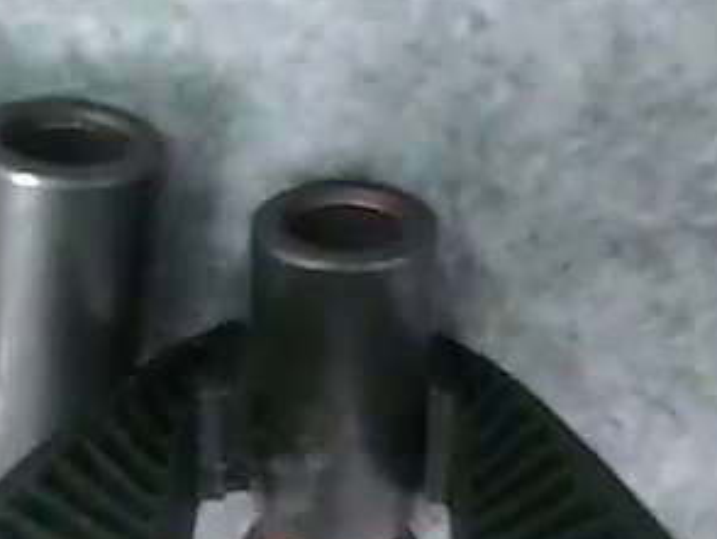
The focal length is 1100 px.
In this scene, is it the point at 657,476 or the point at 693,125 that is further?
the point at 657,476

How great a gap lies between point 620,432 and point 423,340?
0.107 ft

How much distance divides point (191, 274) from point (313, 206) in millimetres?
17

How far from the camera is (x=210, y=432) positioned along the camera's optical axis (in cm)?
10.9

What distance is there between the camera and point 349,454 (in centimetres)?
10.5

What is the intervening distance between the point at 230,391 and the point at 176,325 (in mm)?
13

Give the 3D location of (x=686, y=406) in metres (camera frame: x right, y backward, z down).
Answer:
(0.036, -0.121, 0.015)

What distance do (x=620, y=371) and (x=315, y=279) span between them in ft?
0.136

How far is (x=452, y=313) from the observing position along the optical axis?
0.116m

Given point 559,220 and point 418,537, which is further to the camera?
point 418,537

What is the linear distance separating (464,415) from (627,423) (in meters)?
0.024

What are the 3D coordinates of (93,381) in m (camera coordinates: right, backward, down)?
(-0.024, -0.103, 0.010)

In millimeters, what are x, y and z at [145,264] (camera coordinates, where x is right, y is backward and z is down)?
(-19, -101, 0)

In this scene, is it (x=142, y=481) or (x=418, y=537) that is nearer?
(x=142, y=481)

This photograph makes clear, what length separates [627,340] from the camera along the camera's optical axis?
4.60 inches

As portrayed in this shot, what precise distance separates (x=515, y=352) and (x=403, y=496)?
19 mm

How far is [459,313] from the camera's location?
116 mm

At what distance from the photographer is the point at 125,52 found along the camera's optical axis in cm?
10.2

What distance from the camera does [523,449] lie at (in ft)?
0.340

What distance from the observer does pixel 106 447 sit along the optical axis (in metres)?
0.100

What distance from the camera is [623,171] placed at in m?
0.107
